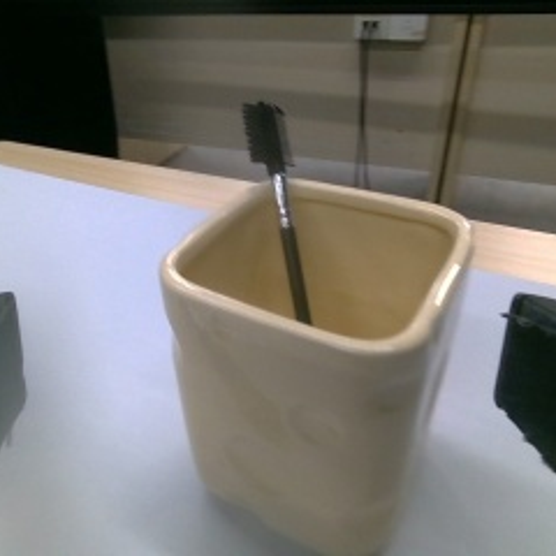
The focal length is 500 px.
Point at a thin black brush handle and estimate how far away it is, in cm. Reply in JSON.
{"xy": [288, 237], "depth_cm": 18.7}
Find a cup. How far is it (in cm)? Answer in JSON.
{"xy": [309, 397], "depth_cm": 13.5}
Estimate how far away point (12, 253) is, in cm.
38.4
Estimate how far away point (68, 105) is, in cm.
126.2
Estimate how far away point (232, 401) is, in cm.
15.5
